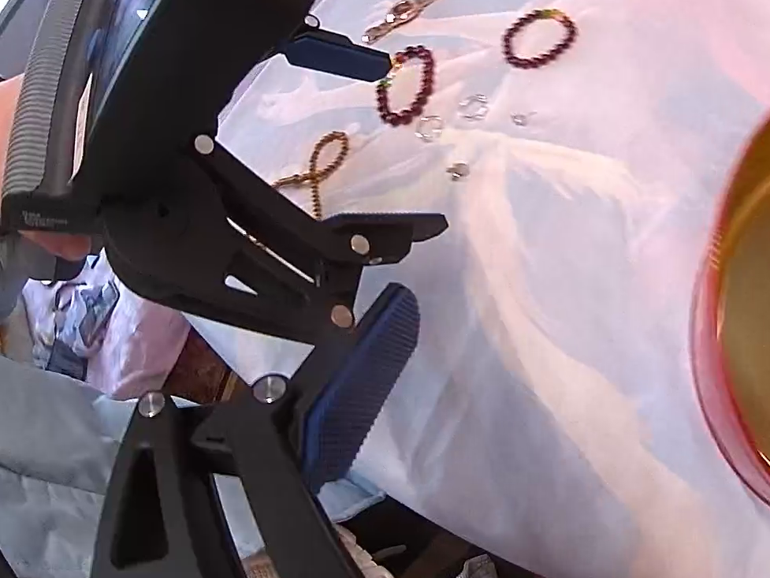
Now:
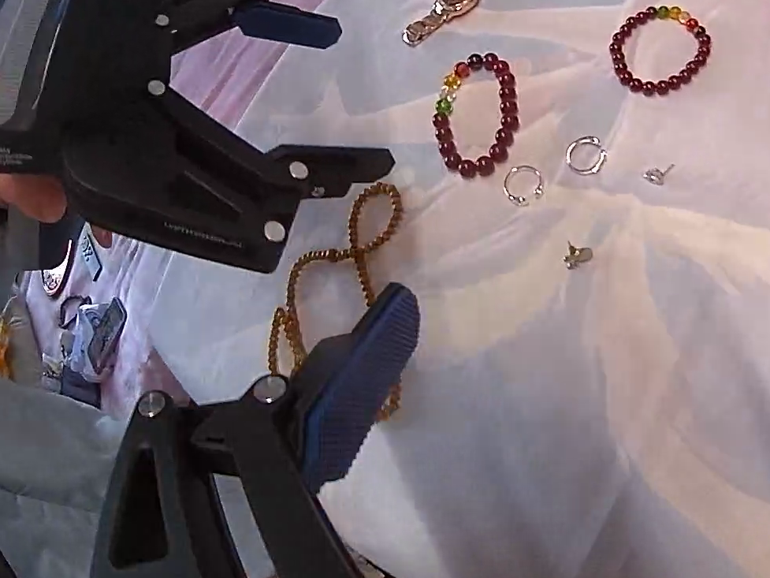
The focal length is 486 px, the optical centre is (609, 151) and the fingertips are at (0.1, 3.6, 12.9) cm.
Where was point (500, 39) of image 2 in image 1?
[430, 37]
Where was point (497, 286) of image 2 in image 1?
[404, 192]
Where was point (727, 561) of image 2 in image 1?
[551, 419]
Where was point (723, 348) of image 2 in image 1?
[554, 234]
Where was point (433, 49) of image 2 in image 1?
[384, 45]
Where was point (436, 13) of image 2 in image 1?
[388, 21]
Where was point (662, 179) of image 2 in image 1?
[525, 121]
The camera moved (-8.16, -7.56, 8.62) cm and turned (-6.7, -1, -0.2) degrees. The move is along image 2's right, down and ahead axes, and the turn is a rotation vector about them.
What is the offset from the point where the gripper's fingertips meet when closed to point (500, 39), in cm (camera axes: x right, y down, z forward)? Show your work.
Match in image 1: (430, 37)
Lens distortion: too large to triangulate
Depth ~ 30.6 cm
Right of the camera ~ -7.1 cm
Down from the camera ~ -7.3 cm
From the fingertips = (right, down, depth) - fingertips = (-7.1, -7.3, 30.6) - (0.1, 3.6, 12.9) = (-7.2, -10.9, 17.7) cm
Between the fingers? no
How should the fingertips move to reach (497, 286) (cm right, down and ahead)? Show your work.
Match in image 1: (404, 192)
Lens distortion: small
With the camera's turn undone = (404, 192) rotated by (6.7, 1, 0.2) degrees = (414, 134)
Disparity in y = 134 - 286 = -152 px
Pixels from centre = 134 - 151 = -17 px
Depth = (focal length * move down - pixels from centre * move ahead) / disparity = (486 * (-7.56) - (-17) * 8.62) / (-152) = (-3674.16 - (-146.54)) / (-152) = -3527.62 / (-152) = 23.2 cm
Right of the camera ~ -5.6 cm
Down from the camera ~ 6.8 cm
From the fingertips = (right, down, depth) - fingertips = (-5.6, 6.8, 23.2) - (0.1, 3.6, 12.9) = (-5.7, 3.2, 10.3) cm
Between the fingers? no
